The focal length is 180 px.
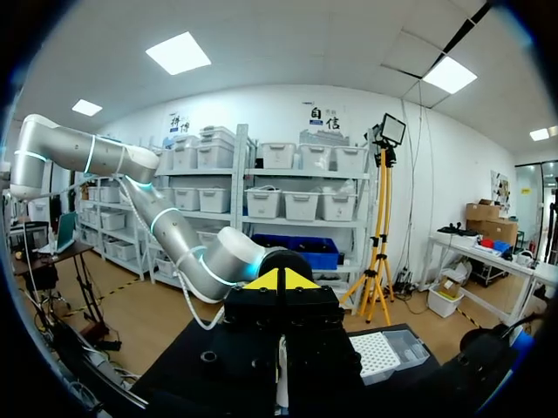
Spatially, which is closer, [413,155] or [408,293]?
[408,293]

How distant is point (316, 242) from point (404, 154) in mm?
1597

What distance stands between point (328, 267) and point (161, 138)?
2.793m

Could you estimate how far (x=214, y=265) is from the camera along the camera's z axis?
33.5 centimetres

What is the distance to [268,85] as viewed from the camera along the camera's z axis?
2067mm

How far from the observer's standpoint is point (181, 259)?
34.9cm

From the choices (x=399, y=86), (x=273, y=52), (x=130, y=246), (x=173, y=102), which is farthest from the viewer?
(x=173, y=102)

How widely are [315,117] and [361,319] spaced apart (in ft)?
7.463

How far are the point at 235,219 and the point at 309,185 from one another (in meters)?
0.845

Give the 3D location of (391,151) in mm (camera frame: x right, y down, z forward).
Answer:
(989, -480, 1426)

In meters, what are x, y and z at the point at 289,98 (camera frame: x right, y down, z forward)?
(0.077, -1.318, 2.049)

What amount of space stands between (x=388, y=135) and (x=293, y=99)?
1.334m

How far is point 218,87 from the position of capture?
6.813 feet

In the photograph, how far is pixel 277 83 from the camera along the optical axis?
2037mm

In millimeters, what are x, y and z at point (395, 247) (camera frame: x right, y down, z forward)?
(1427, 562, 1973)

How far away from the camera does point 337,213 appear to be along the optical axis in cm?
146.7

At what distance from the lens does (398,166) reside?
1.949 metres

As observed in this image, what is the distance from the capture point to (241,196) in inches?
62.25

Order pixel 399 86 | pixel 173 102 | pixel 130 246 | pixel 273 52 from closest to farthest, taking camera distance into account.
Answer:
pixel 273 52
pixel 399 86
pixel 130 246
pixel 173 102

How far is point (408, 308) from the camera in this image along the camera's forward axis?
56.15 inches

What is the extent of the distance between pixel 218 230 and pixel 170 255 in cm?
161.4

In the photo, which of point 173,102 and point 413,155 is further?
point 173,102

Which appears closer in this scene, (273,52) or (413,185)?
(273,52)
